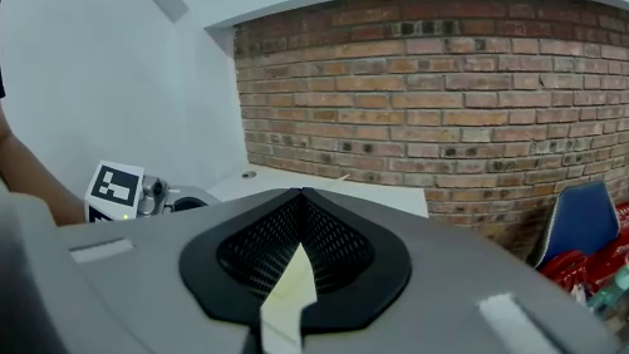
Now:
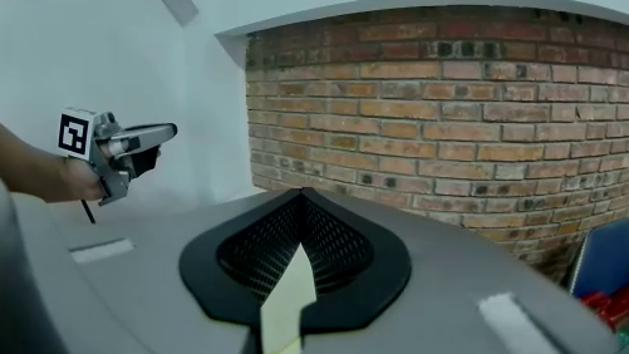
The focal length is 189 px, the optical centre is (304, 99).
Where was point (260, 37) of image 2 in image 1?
[245, 27]
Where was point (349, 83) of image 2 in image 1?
[326, 63]
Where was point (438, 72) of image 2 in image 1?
[402, 49]
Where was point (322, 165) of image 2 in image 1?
[307, 137]
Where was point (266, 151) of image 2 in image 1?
[258, 130]
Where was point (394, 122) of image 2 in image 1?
[367, 95]
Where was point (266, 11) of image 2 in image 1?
[249, 5]
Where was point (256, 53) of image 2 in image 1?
[243, 42]
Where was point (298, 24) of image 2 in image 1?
[278, 14]
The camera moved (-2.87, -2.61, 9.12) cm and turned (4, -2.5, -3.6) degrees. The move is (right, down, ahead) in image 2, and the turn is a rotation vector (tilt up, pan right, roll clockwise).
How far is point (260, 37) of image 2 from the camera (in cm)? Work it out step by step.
Match in image 1: (245, 27)
Lens distortion: small
Without the rotation = (245, 27) rotated by (-4, 2.5, 3.6) degrees = (259, 39)
Shift in y = 39 - 37 = 2 px, too small to triangulate
Depth by eye ~ 74.8 cm
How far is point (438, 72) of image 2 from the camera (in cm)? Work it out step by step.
Match in image 1: (402, 49)
Lens distortion: too large to triangulate
Depth by eye ~ 47.5 cm
